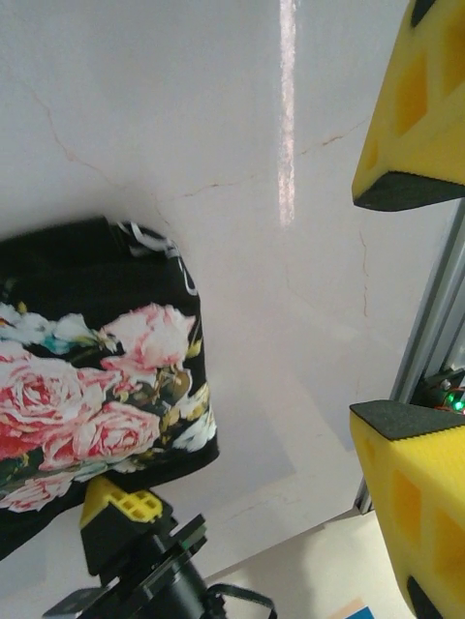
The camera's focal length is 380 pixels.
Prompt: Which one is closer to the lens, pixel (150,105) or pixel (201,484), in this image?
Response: Pixel (150,105).

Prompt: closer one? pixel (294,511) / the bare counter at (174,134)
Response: The bare counter at (174,134).

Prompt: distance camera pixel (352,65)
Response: Around 8.0 inches.

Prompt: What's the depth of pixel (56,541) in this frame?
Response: Around 15.4 inches.

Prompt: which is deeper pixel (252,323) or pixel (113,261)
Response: Pixel (252,323).

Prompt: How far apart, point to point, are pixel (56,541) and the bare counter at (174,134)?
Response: Around 16.2 inches.

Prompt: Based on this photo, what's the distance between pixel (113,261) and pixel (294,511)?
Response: Around 21.4 inches.

